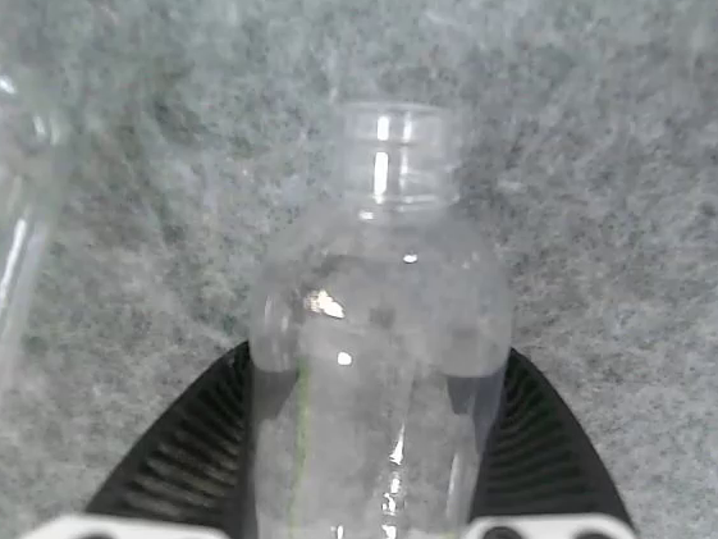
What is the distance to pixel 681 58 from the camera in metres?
0.112

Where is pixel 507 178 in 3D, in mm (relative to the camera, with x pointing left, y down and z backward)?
(-32, -20, -122)

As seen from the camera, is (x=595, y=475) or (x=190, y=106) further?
(x=190, y=106)

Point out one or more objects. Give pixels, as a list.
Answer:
- clear bottle (378, 282)

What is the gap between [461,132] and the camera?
0.389 ft

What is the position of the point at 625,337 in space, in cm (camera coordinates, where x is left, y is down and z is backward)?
(-6.3, 1.6, -13.5)

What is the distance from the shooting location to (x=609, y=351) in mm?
137

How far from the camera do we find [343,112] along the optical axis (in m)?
0.117

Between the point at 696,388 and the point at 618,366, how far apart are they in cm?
2.1

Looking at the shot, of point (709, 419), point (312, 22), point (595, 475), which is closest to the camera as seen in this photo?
point (595, 475)

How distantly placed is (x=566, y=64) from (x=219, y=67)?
0.069 meters

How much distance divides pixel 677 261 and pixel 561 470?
6.4cm

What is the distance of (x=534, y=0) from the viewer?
0.109m

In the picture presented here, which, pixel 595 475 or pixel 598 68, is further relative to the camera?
pixel 598 68

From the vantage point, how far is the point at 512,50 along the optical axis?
0.369 feet

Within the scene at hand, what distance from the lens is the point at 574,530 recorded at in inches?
3.14

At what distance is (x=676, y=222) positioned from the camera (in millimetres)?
125

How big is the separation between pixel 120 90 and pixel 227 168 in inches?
0.97
